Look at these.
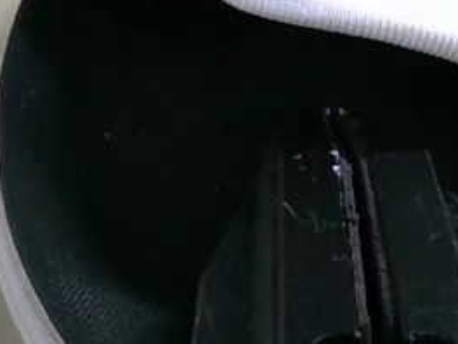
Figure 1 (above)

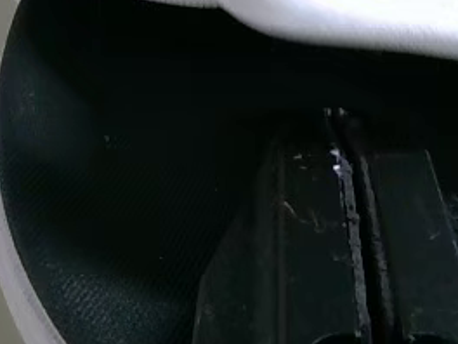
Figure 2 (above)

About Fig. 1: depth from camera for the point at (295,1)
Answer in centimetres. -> 7.4cm
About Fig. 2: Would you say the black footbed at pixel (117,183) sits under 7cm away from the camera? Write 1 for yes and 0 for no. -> 0
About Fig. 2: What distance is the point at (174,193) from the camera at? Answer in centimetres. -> 9.6cm
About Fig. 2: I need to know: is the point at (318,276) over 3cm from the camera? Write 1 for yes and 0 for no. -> 1
